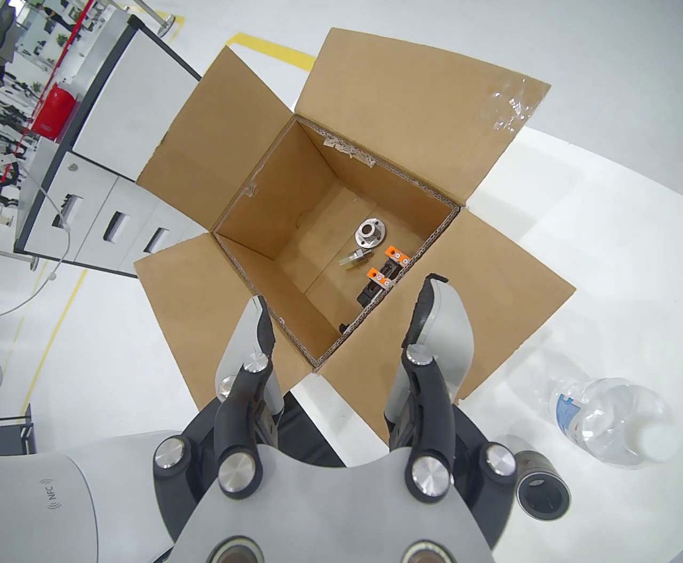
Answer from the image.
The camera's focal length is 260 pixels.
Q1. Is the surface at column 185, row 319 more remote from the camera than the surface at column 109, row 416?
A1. no

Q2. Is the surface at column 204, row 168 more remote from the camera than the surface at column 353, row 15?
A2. no

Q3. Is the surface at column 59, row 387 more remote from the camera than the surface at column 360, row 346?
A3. yes

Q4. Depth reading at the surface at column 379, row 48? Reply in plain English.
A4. I'd estimate 29.5 cm.

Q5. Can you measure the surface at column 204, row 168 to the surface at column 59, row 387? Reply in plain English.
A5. The distance is about 270.5 cm.

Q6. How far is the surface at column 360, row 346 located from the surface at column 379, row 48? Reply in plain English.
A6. I get 36.2 cm.

